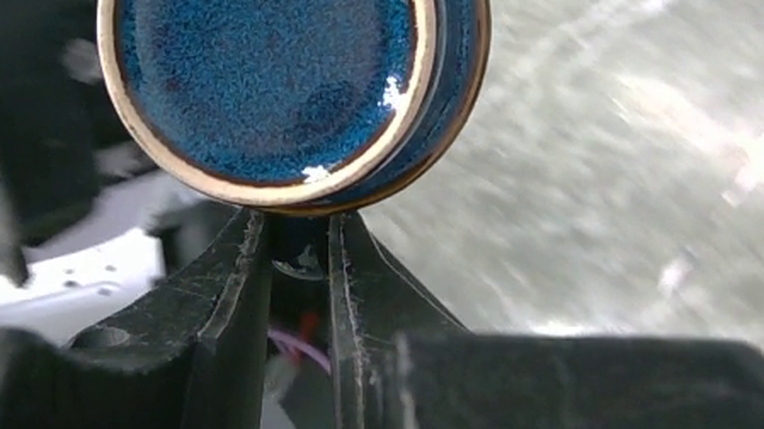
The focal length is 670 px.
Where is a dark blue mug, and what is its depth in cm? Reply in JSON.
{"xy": [295, 33], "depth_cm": 9.8}
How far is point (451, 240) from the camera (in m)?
0.51
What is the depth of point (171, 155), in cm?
10.2
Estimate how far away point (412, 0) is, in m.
0.09
